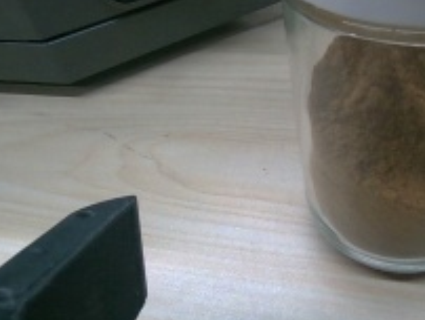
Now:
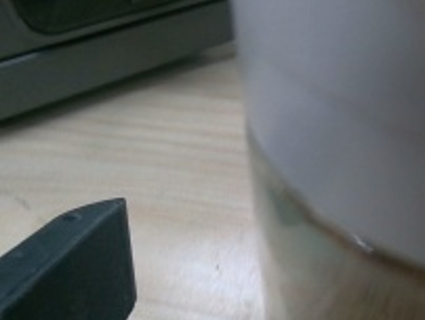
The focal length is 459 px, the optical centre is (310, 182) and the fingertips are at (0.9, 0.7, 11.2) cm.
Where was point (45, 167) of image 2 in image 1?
[124, 111]
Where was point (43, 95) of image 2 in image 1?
[119, 54]
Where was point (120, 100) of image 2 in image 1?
[178, 60]
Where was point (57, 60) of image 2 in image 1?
[131, 24]
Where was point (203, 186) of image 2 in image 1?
[249, 116]
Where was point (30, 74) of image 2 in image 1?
[111, 37]
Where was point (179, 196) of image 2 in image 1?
[231, 124]
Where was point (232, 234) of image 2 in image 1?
[275, 147]
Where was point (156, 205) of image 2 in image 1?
[213, 130]
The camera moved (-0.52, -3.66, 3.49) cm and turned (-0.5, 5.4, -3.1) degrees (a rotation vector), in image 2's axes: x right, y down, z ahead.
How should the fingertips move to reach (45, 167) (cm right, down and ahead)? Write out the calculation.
In image 1: (124, 111)
Lens distortion: small
Without the rotation = (124, 111) rotated by (0.5, -5.4, 3.1) degrees = (76, 92)
Disparity in y = 92 - 167 = -75 px
Pixels from centre = 92 - 182 = -90 px
Depth = (focal length * move down - pixels from centre * move ahead) / disparity = (459 * (-3.66) - (-90) * 3.49) / (-75) = (-1679.94 - (-314.1)) / (-75) = -1365.84 / (-75) = 18.2 cm
Right of the camera = (x - centre x) * depth / focal length = (45 - 310) * 18.2 / 459 = -10.5 cm
Down from the camera = (y - centre y) * depth / focal length = (167 - 182) * 18.2 / 459 = -0.6 cm
Offset = (right, down, depth) - fingertips = (-10.5, -0.6, 18.2) - (0.9, 0.7, 11.2) = (-11.4, -1.3, 7.0) cm
Is that point where the fingertips would close? no
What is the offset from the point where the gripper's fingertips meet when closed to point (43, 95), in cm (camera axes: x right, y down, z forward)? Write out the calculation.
In image 1: (119, 54)
Lens distortion: small
Without the rotation = (119, 54) rotated by (0.5, -5.4, 3.1) degrees = (73, 32)
Disparity in y = 32 - 95 = -63 px
Pixels from centre = 32 - 182 = -150 px
Depth = (focal length * move down - pixels from centre * move ahead) / disparity = (459 * (-3.66) - (-150) * 3.49) / (-63) = (-1679.94 - (-523.5)) / (-63) = -1156.44 / (-63) = 18.4 cm
Right of the camera = (x - centre x) * depth / focal length = (43 - 310) * 18.4 / 459 = -10.7 cm
Down from the camera = (y - centre y) * depth / focal length = (95 - 182) * 18.4 / 459 = -3.5 cm
Offset = (right, down, depth) - fingertips = (-10.7, -3.5, 18.4) - (0.9, 0.7, 11.2) = (-11.6, -4.2, 7.2) cm
Is that point where the fingertips would close? no
